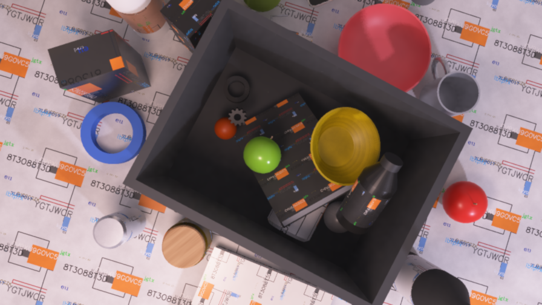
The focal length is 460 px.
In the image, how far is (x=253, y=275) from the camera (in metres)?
0.83

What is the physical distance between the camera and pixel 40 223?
2.781ft

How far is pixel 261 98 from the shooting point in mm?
862

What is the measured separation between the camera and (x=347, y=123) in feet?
2.41

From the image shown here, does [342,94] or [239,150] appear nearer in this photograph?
[342,94]

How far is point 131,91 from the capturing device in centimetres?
84.5

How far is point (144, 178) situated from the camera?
0.69 meters

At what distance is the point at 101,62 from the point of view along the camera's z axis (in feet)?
2.26

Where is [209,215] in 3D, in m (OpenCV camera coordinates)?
(-0.089, 0.091, 0.662)

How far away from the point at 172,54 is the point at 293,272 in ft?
1.54

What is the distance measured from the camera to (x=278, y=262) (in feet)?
2.10

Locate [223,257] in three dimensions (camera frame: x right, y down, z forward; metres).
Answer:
(-0.086, 0.190, 0.829)

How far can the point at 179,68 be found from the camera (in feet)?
2.83

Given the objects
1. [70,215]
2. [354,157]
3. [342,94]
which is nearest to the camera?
[354,157]

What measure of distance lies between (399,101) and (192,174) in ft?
1.32

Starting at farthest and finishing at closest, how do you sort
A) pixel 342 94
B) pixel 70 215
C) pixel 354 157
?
pixel 70 215 > pixel 342 94 > pixel 354 157

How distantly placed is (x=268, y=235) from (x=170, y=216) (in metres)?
0.20

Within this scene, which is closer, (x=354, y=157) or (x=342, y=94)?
(x=354, y=157)

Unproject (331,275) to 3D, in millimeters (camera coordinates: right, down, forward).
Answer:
(93, 190, 709)

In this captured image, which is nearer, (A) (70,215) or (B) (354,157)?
(B) (354,157)

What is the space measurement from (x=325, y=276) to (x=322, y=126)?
0.742 feet

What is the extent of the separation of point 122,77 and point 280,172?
299 mm

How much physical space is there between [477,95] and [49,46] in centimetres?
78.0
